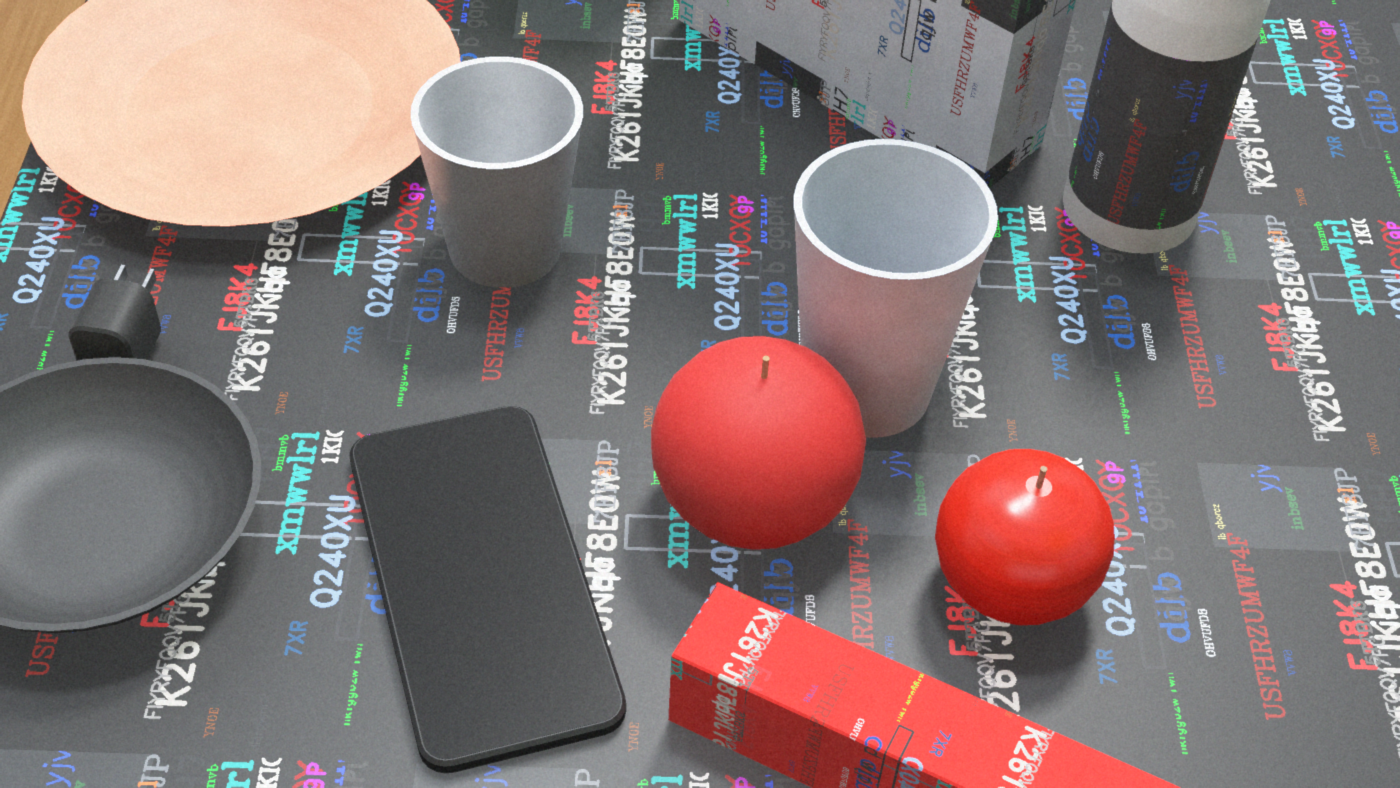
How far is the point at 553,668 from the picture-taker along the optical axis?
2.206ft

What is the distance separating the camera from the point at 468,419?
0.749 metres

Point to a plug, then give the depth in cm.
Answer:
(117, 320), 74.4 cm

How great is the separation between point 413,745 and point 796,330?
0.255 meters

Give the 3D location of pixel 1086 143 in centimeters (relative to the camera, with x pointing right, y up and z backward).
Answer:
(17.3, 11.2, -82.2)

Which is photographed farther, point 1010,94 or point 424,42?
point 424,42

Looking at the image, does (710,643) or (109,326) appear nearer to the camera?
(710,643)

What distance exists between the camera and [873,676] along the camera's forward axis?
633 millimetres

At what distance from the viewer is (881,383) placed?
730 millimetres

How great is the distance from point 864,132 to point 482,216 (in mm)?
215

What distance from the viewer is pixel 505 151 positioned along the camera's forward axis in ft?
2.686

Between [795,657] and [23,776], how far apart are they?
0.901 ft

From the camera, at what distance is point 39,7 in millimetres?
2109

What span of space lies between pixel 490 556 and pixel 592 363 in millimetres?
115

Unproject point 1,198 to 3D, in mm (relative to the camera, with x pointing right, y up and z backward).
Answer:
(-724, 203, -1899)

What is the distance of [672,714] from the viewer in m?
0.664

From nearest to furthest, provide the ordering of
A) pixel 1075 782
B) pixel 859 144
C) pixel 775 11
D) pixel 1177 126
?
pixel 1075 782
pixel 859 144
pixel 1177 126
pixel 775 11

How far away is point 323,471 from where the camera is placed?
2.425 ft
